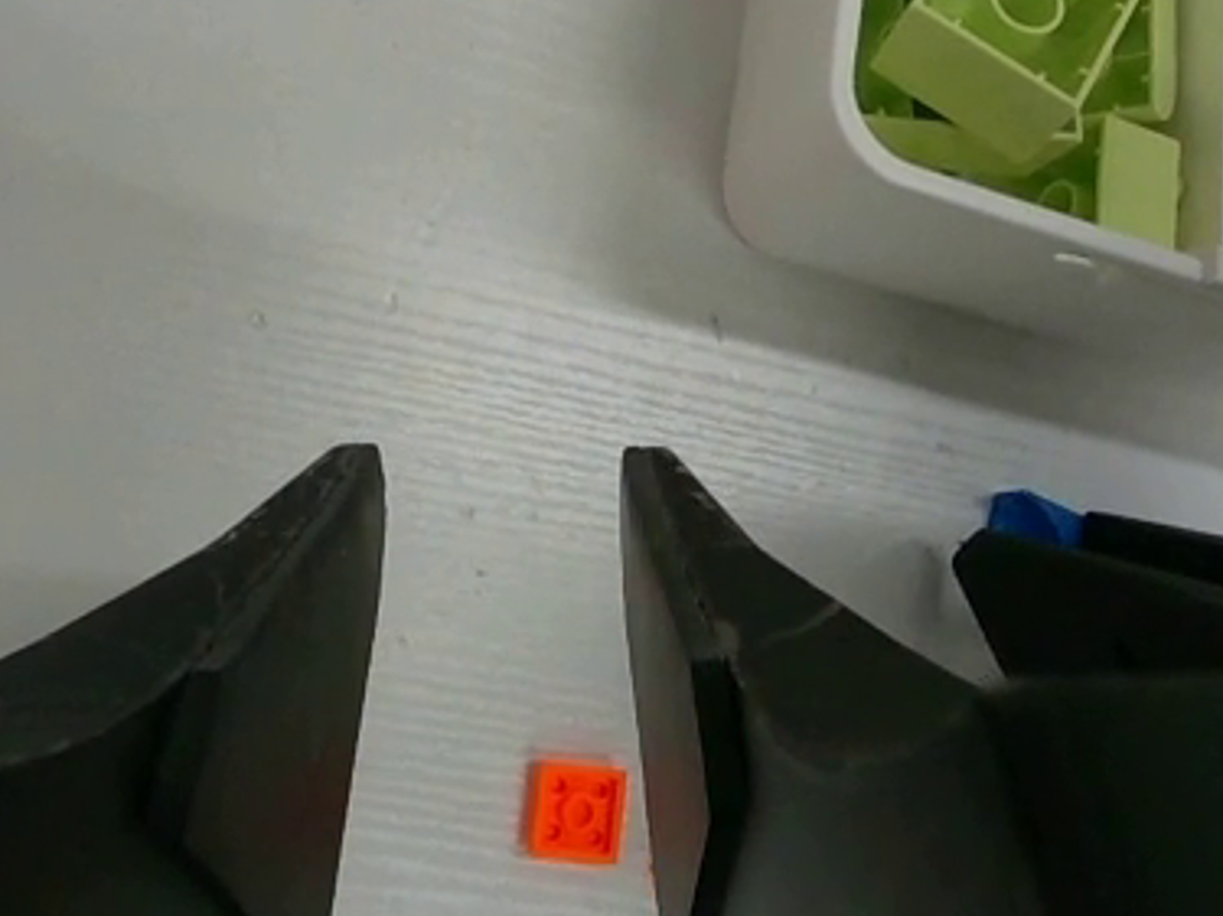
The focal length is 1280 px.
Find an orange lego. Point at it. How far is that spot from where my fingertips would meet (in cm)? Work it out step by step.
Where the fingertips would meet: pixel (518, 474), depth ≈ 14.9 cm
Orange lego: pixel (578, 810), depth ≈ 22.4 cm
Ahead = object depth − fingertip depth = 22.4 − 14.9 = 7.5 cm
Right of the fingertips ≈ 0.8 cm
Down from the fingertips ≈ 6.7 cm
Total distance = √(ahead² + right² + down²) = √(7.5² + 0.8² + 6.7²) = 10.1 cm
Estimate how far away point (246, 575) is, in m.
0.102
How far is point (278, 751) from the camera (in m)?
0.096
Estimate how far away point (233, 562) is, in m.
0.105
